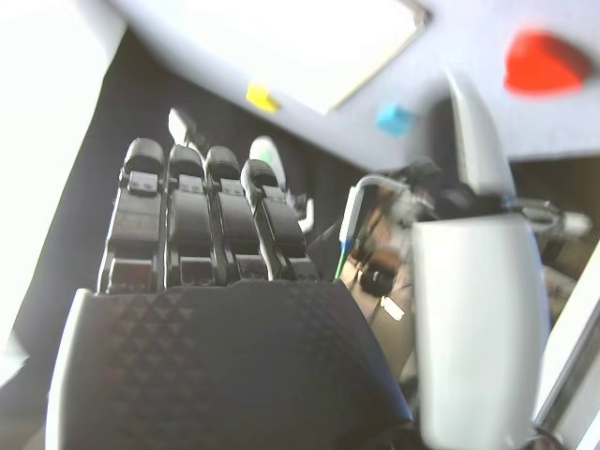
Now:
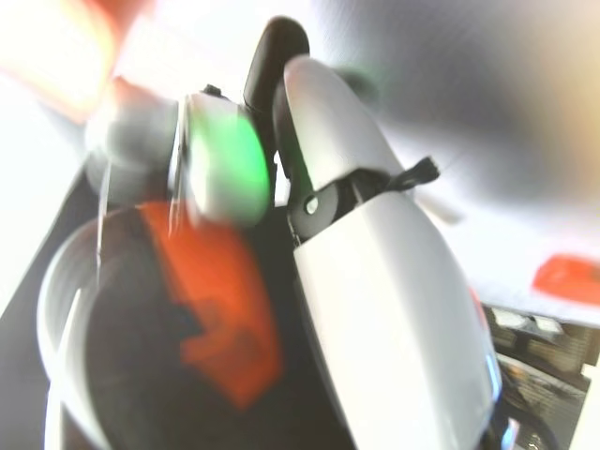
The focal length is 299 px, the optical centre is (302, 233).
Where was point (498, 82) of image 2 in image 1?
out of view
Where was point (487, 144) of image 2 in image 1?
out of view
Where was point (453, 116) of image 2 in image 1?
out of view
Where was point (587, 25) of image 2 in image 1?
out of view
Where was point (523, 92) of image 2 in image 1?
out of view
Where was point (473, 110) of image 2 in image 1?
out of view
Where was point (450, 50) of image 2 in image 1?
out of view
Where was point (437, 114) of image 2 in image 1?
out of view
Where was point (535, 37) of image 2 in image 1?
out of view
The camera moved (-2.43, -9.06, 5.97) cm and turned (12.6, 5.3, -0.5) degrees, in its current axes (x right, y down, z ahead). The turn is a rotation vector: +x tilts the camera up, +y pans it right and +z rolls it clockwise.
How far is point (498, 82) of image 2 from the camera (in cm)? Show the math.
Same point in image 1: out of view, so can't triangulate
Depth ≈ 9.0 cm
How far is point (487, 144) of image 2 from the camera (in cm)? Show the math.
Same point in image 1: out of view, so can't triangulate
Depth ≈ 11.9 cm
